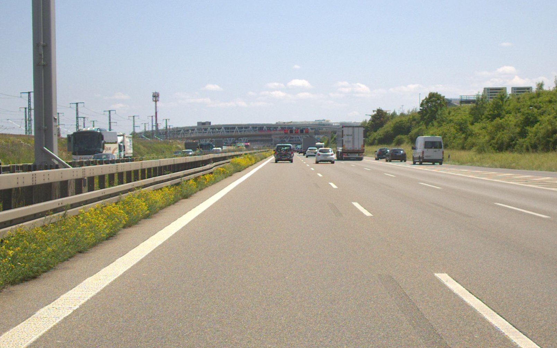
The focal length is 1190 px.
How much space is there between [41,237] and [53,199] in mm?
3835

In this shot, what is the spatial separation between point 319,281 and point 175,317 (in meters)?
3.22

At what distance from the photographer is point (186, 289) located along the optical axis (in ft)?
40.3

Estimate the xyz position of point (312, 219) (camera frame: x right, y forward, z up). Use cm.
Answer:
(67, 2312, -88)

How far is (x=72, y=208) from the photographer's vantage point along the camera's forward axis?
57.0ft

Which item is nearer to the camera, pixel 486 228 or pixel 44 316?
pixel 44 316

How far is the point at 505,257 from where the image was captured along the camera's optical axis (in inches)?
620

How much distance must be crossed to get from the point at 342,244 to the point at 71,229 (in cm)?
420

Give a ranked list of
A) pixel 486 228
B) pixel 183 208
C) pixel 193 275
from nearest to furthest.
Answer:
pixel 193 275, pixel 486 228, pixel 183 208

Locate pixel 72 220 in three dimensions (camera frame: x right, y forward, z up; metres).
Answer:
(-2.71, 15.71, -0.61)

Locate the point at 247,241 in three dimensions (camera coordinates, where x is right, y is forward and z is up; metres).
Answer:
(-0.48, 18.21, -1.03)

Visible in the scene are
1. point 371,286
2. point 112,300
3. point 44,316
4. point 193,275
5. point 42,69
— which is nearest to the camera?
point 44,316

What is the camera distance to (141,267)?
47.2ft

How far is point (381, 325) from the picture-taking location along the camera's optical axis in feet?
32.7

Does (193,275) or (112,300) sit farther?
(193,275)

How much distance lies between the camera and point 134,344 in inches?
354

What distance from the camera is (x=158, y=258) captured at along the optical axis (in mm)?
15536

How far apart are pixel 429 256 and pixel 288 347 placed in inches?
287

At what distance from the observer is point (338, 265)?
14.8m

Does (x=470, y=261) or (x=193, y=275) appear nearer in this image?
(x=193, y=275)

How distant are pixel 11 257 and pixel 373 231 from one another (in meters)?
8.93

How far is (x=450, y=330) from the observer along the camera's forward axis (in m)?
9.60

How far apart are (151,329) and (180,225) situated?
39.4ft
